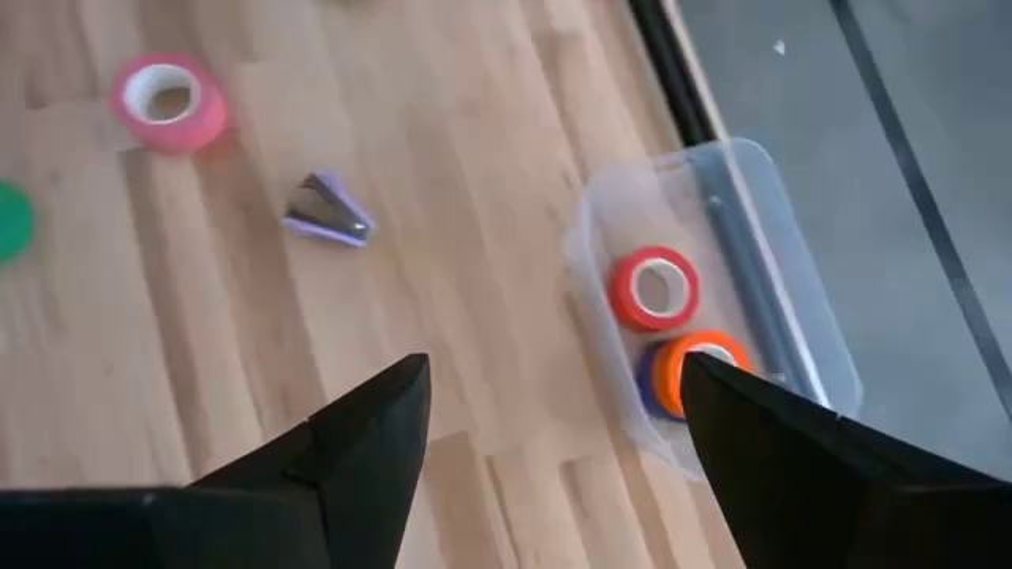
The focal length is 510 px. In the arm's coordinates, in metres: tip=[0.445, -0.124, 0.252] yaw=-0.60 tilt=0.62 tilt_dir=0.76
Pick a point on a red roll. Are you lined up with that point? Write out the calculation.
Red roll: pixel (657, 290)
Spot straight below the gripper: (475, 401)
Error right in the picture: about 0.132 m
Error up in the picture: about 0.082 m
Picture right, in the arm's axes = (cos(yaw), sin(yaw)) = (cos(-0.60), sin(-0.60)) = (0.825, -0.565)
Picture up, in the arm's axes = (-sin(yaw), cos(yaw)) = (0.565, 0.825)
Move = error right * picture right + error up * picture up = 0.132 * (0.825, -0.565) + 0.082 * (0.565, 0.825) = (0.155, -0.007) m
Goal = tip + move = (0.445, -0.124) + (0.155, -0.007) = (0.600, -0.131) m
Length of the move = sqrt(0.155^2 + (-0.007)^2) = 0.155 m
Lined up (within 0.02 m)? 0.155 >= 0.02, so no
